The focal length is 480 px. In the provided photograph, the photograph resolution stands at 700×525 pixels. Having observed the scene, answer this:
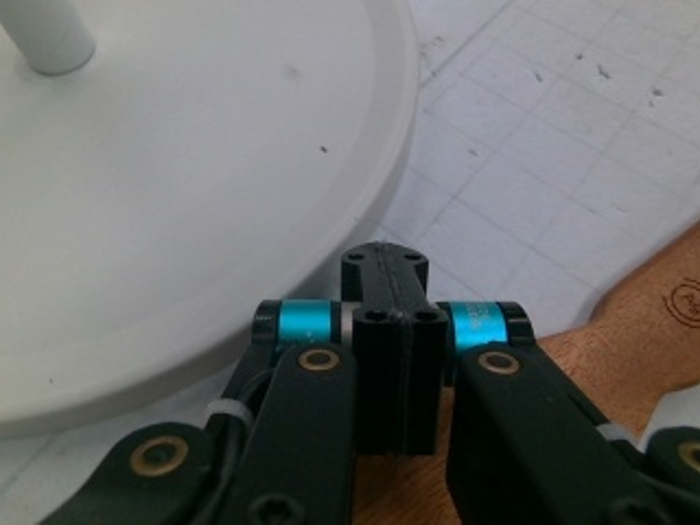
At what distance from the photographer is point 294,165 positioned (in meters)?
0.119

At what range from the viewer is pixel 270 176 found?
0.118m

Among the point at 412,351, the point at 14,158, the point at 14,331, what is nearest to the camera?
the point at 412,351

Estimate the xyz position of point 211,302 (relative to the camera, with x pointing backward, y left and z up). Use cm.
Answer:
(-10.2, 3.0, -0.9)

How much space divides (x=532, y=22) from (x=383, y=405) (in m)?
0.146

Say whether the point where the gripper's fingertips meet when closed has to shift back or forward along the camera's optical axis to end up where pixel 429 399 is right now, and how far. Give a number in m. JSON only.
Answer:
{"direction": "back", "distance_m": 0.041}

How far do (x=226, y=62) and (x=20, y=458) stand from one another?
0.112 m

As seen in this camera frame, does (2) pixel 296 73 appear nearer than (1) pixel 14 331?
No

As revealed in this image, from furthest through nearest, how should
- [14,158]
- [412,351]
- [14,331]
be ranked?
[14,158], [14,331], [412,351]

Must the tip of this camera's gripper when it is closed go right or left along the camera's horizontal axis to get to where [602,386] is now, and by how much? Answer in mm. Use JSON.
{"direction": "right", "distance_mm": 44}

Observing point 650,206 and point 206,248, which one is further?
point 650,206

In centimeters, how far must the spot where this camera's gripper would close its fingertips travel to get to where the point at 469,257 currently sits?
2.6

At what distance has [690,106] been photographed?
145mm

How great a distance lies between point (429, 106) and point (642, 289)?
7.6 cm

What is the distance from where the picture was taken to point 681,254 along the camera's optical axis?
11.6cm

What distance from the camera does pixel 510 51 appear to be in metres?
0.154

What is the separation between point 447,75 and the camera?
149mm

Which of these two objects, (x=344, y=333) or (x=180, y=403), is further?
(x=180, y=403)

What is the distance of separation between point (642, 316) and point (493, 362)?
0.180 feet

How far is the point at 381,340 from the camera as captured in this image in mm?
71

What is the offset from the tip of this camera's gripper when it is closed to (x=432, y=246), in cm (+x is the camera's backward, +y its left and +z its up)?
(-0.8, -1.5, 1.2)

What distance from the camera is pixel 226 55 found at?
0.449 feet

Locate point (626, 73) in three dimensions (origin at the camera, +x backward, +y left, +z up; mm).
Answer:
(-151, -87, 59)

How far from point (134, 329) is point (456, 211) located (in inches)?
3.28

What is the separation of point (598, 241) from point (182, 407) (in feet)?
0.357

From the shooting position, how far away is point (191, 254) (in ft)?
0.351

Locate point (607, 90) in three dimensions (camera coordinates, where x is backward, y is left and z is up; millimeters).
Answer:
(-147, -79, 53)
